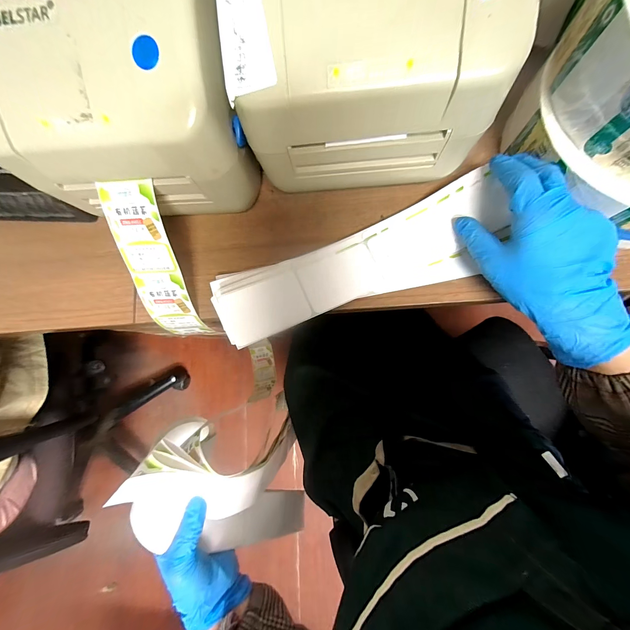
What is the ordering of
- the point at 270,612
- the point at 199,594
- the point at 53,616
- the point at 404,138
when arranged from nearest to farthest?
the point at 404,138 < the point at 199,594 < the point at 270,612 < the point at 53,616

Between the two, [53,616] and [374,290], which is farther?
[53,616]

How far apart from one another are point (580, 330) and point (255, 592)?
0.41 m

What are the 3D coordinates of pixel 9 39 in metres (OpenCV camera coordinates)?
(-0.202, -0.181, 0.178)

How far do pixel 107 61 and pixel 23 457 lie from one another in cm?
85.1

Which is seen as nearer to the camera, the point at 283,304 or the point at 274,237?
the point at 283,304

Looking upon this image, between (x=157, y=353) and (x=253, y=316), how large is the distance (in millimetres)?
1002

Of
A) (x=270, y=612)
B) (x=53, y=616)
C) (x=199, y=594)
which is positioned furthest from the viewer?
(x=53, y=616)

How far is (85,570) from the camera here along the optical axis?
119.3 centimetres

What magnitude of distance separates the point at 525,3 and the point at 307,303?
24.3cm

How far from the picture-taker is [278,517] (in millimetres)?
386

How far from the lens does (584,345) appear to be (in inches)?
8.14

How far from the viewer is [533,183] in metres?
0.21

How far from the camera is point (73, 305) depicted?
32.9cm

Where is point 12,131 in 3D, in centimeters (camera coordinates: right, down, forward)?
(-22.2, -13.5, 19.8)

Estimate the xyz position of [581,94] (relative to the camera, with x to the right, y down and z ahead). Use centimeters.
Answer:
(20.2, -16.7, 20.4)

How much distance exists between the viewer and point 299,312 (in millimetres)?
271

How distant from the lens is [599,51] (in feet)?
0.61

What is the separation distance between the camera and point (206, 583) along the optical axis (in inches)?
10.51

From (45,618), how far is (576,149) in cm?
219.6

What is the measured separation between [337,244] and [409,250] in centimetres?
7.7

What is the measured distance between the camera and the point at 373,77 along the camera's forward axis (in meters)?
0.17

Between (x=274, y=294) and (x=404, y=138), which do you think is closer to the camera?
(x=404, y=138)
